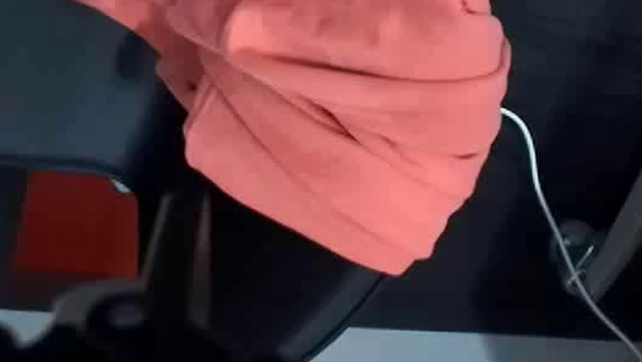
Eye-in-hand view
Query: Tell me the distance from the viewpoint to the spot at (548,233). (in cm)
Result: 185.5 cm.
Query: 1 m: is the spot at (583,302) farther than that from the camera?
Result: Yep.
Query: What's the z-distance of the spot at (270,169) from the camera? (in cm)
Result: 62.0 cm.
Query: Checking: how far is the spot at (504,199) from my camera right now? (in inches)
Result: 69.6 in.
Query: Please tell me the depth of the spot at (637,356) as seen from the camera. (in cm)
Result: 192.8 cm.
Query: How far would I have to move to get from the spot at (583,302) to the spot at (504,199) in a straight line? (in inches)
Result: 14.2 in.
